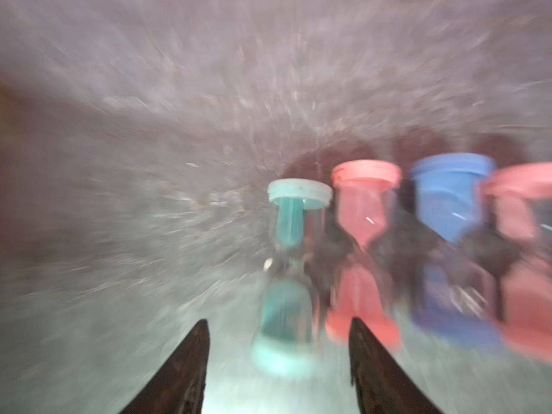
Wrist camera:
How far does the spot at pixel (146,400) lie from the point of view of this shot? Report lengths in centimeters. I'd say 6.1 centimeters.
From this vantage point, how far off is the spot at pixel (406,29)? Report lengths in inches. 8.3 inches, roughly.
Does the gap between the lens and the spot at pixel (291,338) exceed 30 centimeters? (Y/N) N
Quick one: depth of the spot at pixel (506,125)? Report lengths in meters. It's 0.187 meters away.
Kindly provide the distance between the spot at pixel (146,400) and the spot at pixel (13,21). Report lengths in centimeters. Around 39.4 centimeters.
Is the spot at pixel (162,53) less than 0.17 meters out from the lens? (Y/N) N
